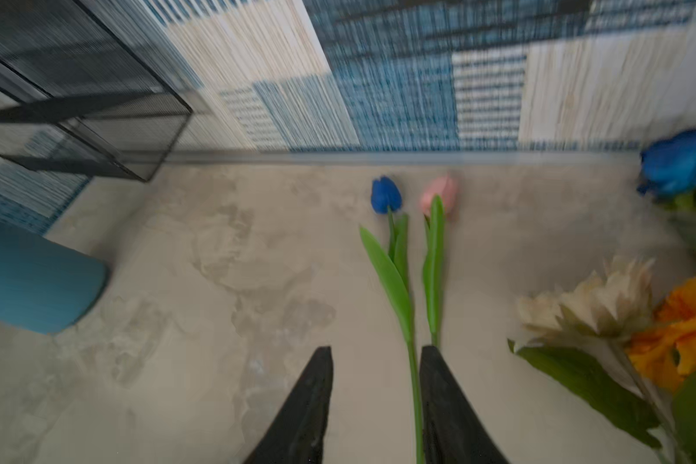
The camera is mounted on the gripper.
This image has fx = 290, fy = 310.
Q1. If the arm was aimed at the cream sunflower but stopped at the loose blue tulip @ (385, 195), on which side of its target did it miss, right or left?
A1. left

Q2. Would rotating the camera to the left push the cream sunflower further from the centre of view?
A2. yes

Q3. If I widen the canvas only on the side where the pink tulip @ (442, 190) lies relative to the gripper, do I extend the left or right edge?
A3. right

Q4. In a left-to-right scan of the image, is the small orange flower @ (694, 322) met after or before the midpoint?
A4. after

